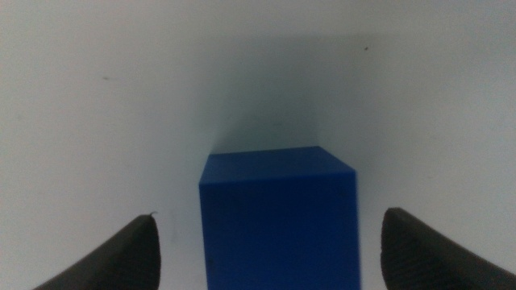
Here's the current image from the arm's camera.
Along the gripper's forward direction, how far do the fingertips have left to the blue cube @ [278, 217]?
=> About 7 millimeters.
